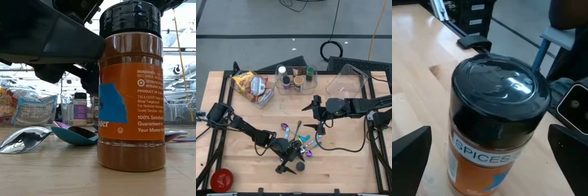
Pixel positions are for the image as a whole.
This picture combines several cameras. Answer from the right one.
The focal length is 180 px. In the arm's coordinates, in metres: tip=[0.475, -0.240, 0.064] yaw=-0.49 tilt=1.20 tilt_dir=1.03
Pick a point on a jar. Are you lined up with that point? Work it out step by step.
Jar: at (495, 128)
Spot straight below the gripper: (488, 130)
Offset right in the image ≈ -0.003 m
Offset up in the image ≈ -0.023 m
Image right, in the arm's axes = (cos(yaw), sin(yaw)) = (cos(-0.49), sin(-0.49)) = (0.882, -0.471)
Image up, in the arm's axes = (-sin(yaw), cos(yaw)) = (0.471, 0.882)
Move = offset right × image right + offset up × image up = -0.003 × (0.882, -0.471) + (-0.023) × (0.471, 0.882) = (-0.013, -0.019) m
New position = tip + move = (0.475, -0.240) + (-0.013, -0.019) = (0.462, -0.259) m
Distance to move = √((-0.013)² + (-0.019)²) = 0.023 m
Lined up (within 0.02 m)? 0.023 ≥ 0.02, so no
